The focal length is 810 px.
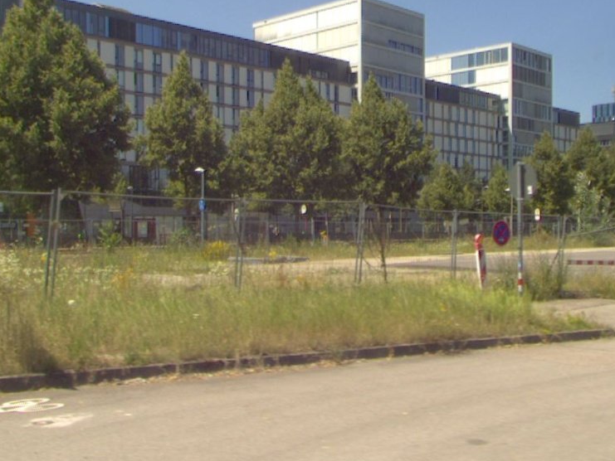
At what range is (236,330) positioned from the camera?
10084mm

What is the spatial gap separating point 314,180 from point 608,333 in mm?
42521

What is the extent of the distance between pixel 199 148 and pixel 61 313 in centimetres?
4103

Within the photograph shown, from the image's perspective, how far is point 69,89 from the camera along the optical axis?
41.5 metres

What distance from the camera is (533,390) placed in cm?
859

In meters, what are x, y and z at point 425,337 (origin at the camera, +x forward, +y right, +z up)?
(11.52, 1.65, -1.44)

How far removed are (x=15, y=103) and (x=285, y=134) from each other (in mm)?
20162

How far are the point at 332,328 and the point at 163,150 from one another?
40.1m

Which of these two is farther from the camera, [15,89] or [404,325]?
[15,89]

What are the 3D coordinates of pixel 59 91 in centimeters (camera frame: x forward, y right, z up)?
(4106, -1267, 679)

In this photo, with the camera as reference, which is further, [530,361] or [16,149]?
[16,149]

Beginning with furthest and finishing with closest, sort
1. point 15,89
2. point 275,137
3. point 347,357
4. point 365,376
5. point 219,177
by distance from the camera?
point 275,137, point 219,177, point 15,89, point 347,357, point 365,376

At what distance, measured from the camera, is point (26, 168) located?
4031cm

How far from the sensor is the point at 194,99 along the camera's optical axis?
5209cm

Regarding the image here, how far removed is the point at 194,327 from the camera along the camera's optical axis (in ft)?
32.0

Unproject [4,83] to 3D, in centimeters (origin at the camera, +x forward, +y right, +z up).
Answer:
(4058, -1527, 711)

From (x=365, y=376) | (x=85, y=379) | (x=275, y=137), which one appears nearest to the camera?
(x=85, y=379)

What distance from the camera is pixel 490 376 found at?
30.8 ft

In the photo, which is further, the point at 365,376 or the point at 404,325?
the point at 404,325

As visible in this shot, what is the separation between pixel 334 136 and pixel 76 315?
48.6 m

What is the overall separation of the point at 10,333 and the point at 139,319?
60.7 inches

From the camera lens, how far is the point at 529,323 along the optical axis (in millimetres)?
12871

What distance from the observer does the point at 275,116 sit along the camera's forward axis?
188ft
